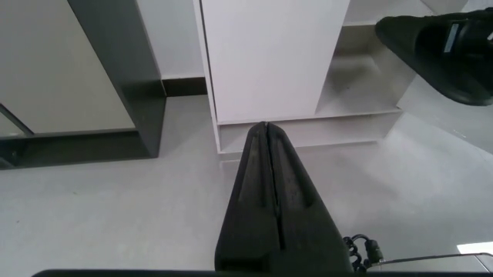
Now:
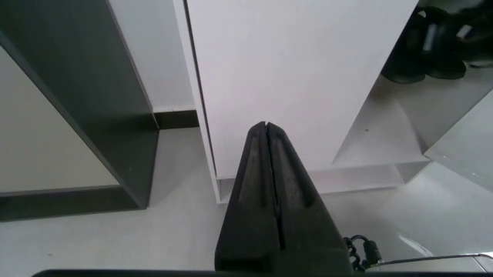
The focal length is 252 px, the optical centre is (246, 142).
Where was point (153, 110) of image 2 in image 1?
[162, 77]
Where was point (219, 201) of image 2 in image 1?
[220, 151]
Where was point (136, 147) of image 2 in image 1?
[149, 103]
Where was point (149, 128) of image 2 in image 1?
[157, 96]
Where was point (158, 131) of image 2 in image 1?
[165, 98]
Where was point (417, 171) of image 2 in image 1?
[392, 124]
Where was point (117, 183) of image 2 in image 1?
[133, 126]
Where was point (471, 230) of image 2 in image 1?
[440, 175]
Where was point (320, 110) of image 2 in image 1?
[300, 54]
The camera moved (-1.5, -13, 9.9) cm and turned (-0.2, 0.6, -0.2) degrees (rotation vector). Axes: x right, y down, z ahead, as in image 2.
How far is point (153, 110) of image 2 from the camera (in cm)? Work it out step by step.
In image 1: (162, 77)
Lens distortion: small
With the camera's turn undone = (162, 77) rotated by (0.2, -0.6, 0.2) degrees = (159, 76)
Shift in y = 76 - 110 = -34 px
Pixels from centre = 76 - 142 = -66 px
Depth = (focal length × move down - pixels from centre × move ahead) / shift = (252 × (-13) - (-66) × 9.9) / (-34) = (-3276 - (-653.4)) / (-34) = -2622.6 / (-34) = 77.1 cm
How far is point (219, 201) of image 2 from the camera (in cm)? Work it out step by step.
In image 1: (220, 151)
Lens distortion: small
With the camera's turn undone = (220, 151) rotated by (0.2, -0.6, 0.2) degrees = (217, 150)
Shift in y = 150 - 201 = -51 px
Pixels from centre = 150 - 142 = 8 px
Depth = (focal length × move down - pixels from centre × move ahead) / shift = (252 × (-13) - 8 × 9.9) / (-51) = (-3276 - 79.2) / (-51) = -3355.2 / (-51) = 65.8 cm
